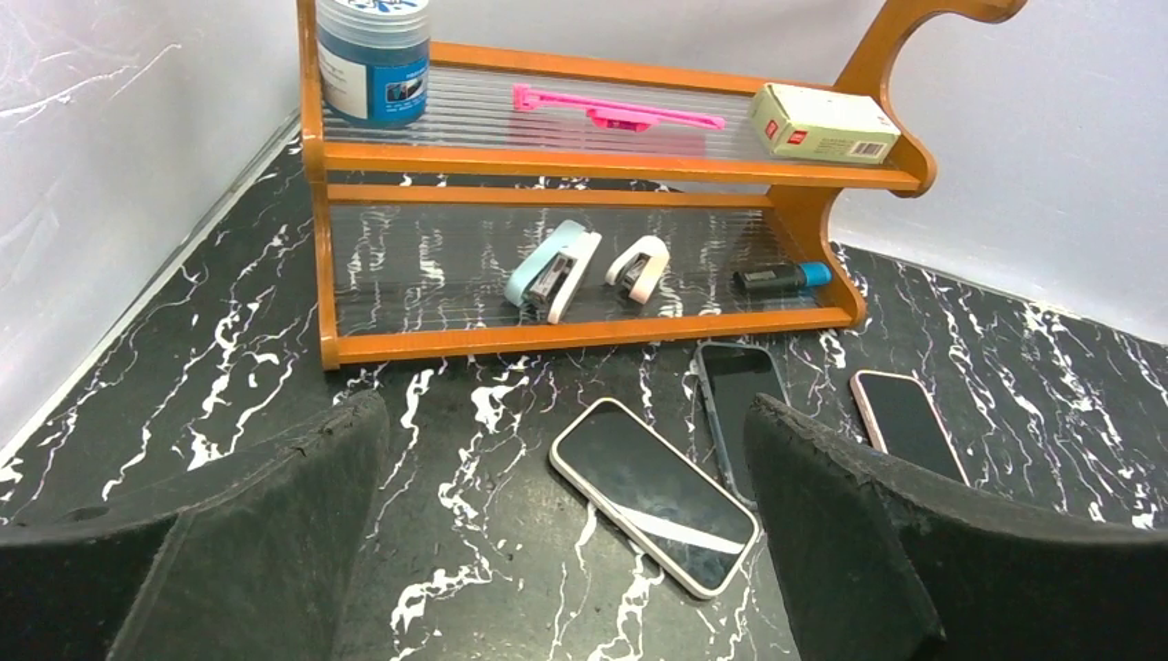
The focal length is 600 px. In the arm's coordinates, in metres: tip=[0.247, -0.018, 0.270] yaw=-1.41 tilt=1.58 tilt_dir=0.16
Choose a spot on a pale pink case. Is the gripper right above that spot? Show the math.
Pale pink case: pixel (656, 493)
Spot straight below the gripper: (452, 647)
Offset right in the image ≈ 0.129 m
Offset up in the image ≈ 0.104 m
Image right, in the arm's axes = (cos(yaw), sin(yaw)) = (cos(-1.41), sin(-1.41)) = (0.160, -0.987)
Image up, in the arm's axes = (-sin(yaw), cos(yaw)) = (0.987, 0.160)
Move = offset right * image right + offset up * image up = 0.129 * (0.160, -0.987) + 0.104 * (0.987, 0.160) = (0.123, -0.111) m
Goal = tip + move = (0.247, -0.018) + (0.123, -0.111) = (0.370, -0.129) m
Distance to move = sqrt(0.123^2 + (-0.111)^2) = 0.166 m
Lined up (within 0.02 m)? 0.166 >= 0.02, so no
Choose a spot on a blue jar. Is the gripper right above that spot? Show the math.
Blue jar: pixel (373, 59)
Spot straight below the gripper: (452, 647)
Offset right in the image ≈ -0.099 m
Offset up in the image ≈ 0.256 m
Image right, in the arm's axes = (cos(yaw), sin(yaw)) = (cos(-1.41), sin(-1.41)) = (0.160, -0.987)
Image up, in the arm's axes = (-sin(yaw), cos(yaw)) = (0.987, 0.160)
Move = offset right * image right + offset up * image up = -0.099 * (0.160, -0.987) + 0.256 * (0.987, 0.160) = (0.237, 0.139) m
Goal = tip + move = (0.247, -0.018) + (0.237, 0.139) = (0.484, 0.121) m
Distance to move = sqrt(0.237^2 + 0.139^2) = 0.275 m
Lined up (within 0.02 m)? 0.275 >= 0.02, so no
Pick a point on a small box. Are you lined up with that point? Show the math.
Small box: pixel (825, 123)
Spot straight below the gripper: (452, 647)
Offset right in the image ≈ 0.223 m
Offset up in the image ≈ 0.340 m
Image right, in the arm's axes = (cos(yaw), sin(yaw)) = (cos(-1.41), sin(-1.41)) = (0.160, -0.987)
Image up, in the arm's axes = (-sin(yaw), cos(yaw)) = (0.987, 0.160)
Move = offset right * image right + offset up * image up = 0.223 * (0.160, -0.987) + 0.340 * (0.987, 0.160) = (0.371, -0.166) m
Goal = tip + move = (0.247, -0.018) + (0.371, -0.166) = (0.618, -0.184) m
Distance to move = sqrt(0.371^2 + (-0.166)^2) = 0.406 m
Lined up (within 0.02 m)? 0.406 >= 0.02, so no
